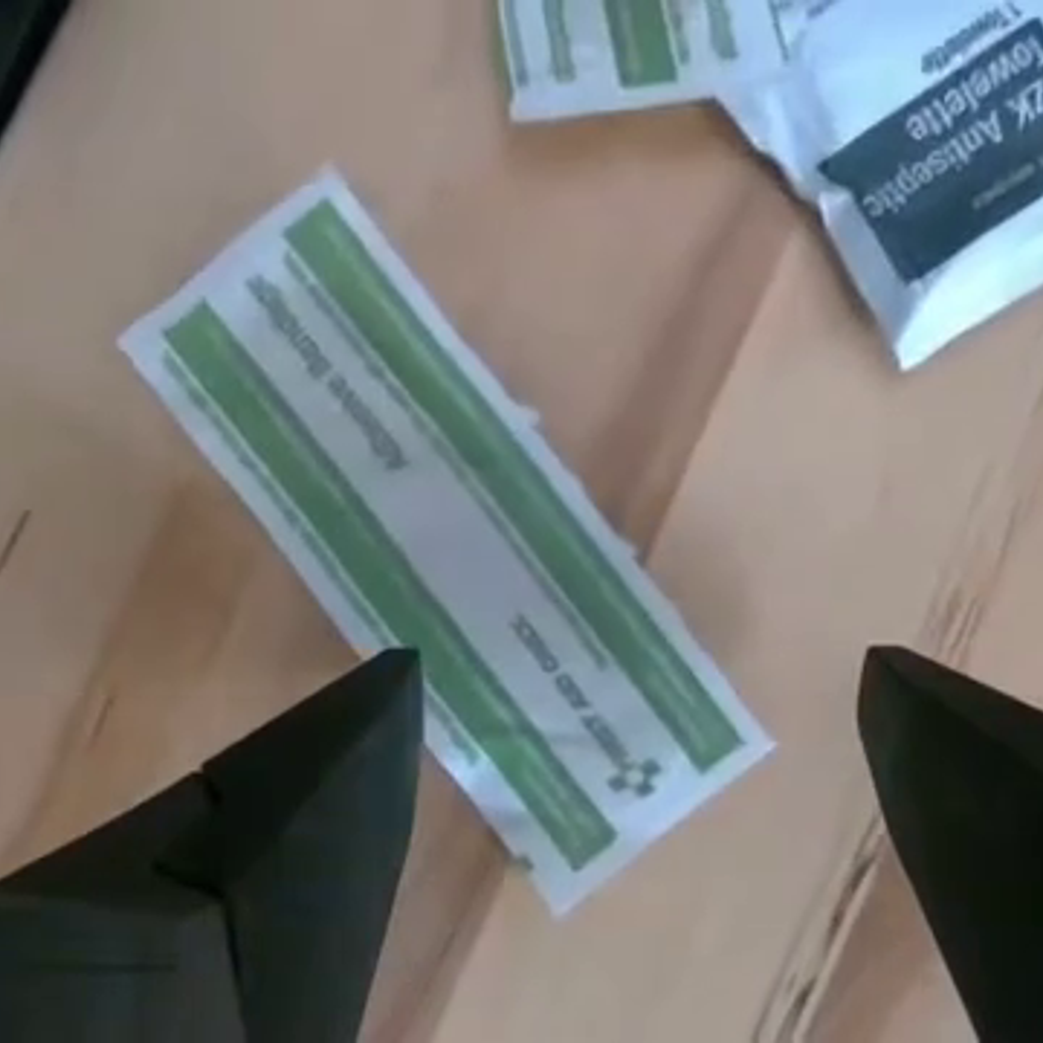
> Would the centre of the photo get closer to the white towelette packet located at <1000, 146> if the white towelette packet located at <1000, 146> were nudged slightly leftward?
yes
> To slide the white towelette packet located at <1000, 146> away from the long green-and-white bandage strip, which way do I push it, left or right, from the camera's view?
right
